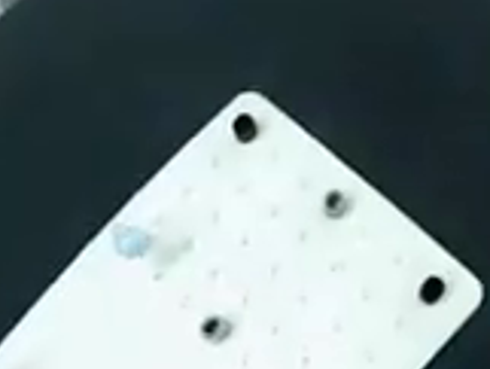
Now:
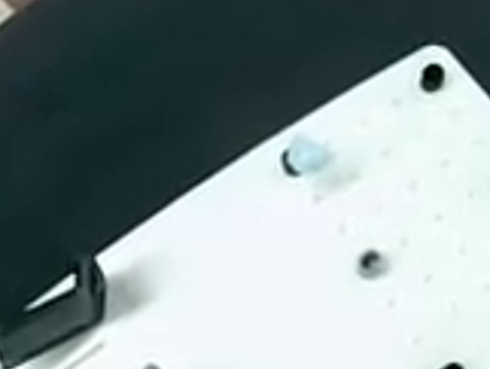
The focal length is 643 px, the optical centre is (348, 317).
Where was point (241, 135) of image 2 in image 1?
[81, 227]
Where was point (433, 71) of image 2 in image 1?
[244, 122]
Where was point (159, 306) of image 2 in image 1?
out of view
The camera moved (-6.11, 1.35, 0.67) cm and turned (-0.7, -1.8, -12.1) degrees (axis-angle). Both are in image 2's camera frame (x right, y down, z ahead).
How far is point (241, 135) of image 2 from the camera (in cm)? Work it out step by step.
In image 1: (81, 227)
Lens distortion: too large to triangulate
Depth by eye ~ 30.8 cm
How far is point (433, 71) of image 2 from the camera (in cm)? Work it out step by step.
In image 1: (244, 122)
Lens distortion: too large to triangulate
Depth by eye ~ 29.3 cm
